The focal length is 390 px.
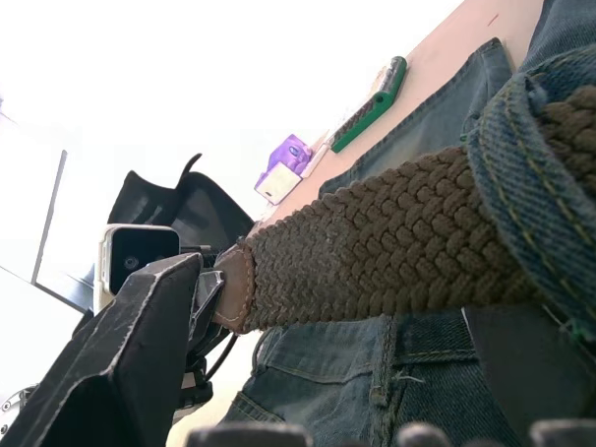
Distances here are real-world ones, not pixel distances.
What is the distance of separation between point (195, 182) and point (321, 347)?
0.862m

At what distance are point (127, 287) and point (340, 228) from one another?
0.145 feet

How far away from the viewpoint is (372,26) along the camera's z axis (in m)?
0.814

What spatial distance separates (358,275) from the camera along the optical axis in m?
0.078

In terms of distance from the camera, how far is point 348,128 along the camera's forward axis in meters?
0.614

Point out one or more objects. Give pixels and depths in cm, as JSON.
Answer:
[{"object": "strap", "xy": [382, 237], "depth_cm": 7.5}]

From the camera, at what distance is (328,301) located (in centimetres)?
8.5

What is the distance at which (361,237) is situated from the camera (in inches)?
3.08

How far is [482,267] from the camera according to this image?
0.203ft

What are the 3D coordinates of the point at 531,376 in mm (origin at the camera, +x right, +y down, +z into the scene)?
(43, 28, 70)

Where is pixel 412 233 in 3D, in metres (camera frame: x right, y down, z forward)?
(0.021, 0.002, 0.071)

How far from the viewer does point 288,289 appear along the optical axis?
9.8 centimetres

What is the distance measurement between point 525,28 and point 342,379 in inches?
13.08

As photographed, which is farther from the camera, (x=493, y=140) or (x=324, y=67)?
(x=324, y=67)

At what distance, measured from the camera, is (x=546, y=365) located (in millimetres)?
66

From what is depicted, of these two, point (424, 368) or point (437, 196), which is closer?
point (437, 196)

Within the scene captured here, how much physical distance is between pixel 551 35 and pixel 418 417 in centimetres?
24.2

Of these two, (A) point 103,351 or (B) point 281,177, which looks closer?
(A) point 103,351
